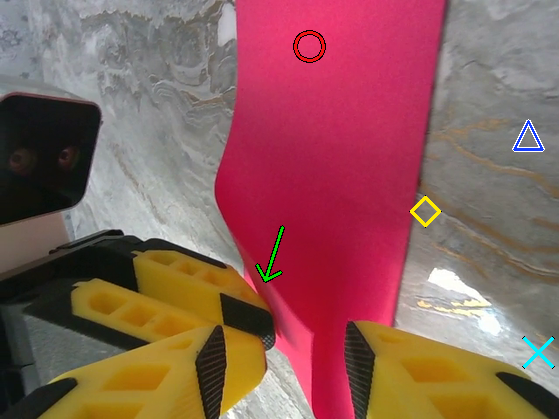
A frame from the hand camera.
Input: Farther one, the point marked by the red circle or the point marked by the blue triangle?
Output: The point marked by the red circle
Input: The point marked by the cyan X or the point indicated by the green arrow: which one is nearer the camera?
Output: The point marked by the cyan X
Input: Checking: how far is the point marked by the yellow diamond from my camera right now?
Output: 10.6 cm
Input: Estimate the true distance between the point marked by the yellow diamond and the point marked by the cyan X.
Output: 4.7 cm
